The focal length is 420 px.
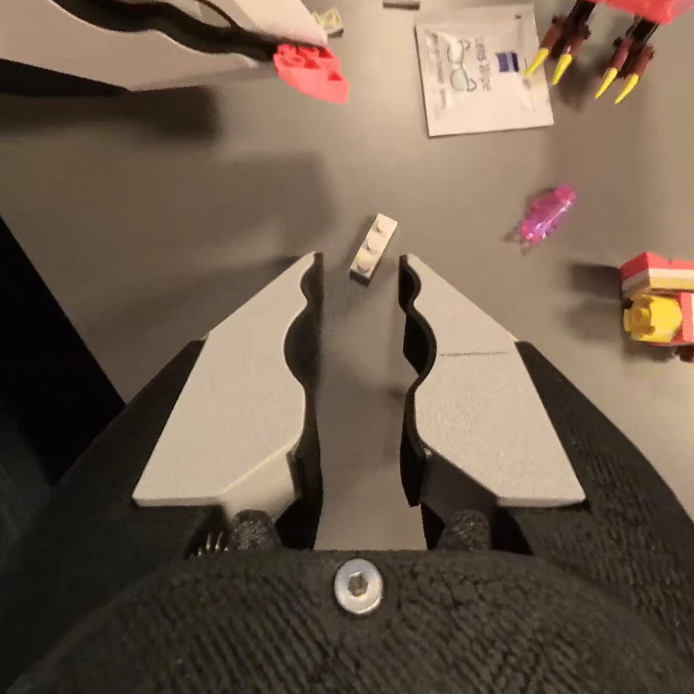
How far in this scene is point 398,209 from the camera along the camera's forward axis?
0.156 metres

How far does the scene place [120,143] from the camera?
16.3 centimetres

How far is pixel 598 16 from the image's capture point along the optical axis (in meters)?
0.155

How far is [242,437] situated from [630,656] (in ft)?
0.192

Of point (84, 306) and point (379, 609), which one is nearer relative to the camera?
point (379, 609)

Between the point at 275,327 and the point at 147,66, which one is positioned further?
the point at 147,66

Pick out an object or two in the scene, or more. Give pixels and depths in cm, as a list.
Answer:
- flat packet (484, 69): 15.4 cm
- tabletop (187, 228): 15.9 cm
- small studded plate (373, 249): 15.2 cm
- red brick (311, 73): 11.6 cm
- small brick assembly (690, 309): 13.1 cm
- worktop (187, 174): 16.1 cm

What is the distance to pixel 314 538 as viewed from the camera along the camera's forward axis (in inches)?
5.94

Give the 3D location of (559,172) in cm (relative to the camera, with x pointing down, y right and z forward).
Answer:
(-7.0, 8.4, 15.3)

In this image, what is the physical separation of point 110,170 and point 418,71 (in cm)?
13.1

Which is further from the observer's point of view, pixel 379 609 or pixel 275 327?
pixel 275 327

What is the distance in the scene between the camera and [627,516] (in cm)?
6.3

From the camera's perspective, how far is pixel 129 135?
0.163 m

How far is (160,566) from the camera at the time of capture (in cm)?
6.1

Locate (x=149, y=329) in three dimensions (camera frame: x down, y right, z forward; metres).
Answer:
(-0.009, -0.072, 0.158)

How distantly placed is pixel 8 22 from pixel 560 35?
0.187m

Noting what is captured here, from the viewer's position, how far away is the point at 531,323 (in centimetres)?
15.1
